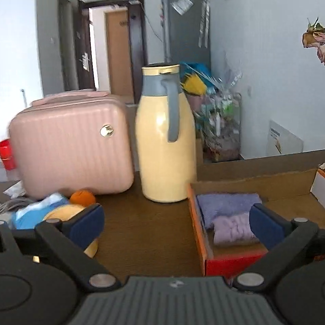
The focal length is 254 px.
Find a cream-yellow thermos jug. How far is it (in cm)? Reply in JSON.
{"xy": [164, 155], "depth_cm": 54.8}
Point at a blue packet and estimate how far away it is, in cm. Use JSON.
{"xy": [33, 214], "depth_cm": 44.0}
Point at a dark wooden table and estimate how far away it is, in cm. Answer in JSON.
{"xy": [142, 223], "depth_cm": 52.4}
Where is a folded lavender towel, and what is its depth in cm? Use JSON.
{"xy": [227, 204], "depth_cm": 50.6}
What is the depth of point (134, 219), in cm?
53.8
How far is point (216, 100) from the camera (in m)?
2.227
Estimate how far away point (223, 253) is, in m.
0.416
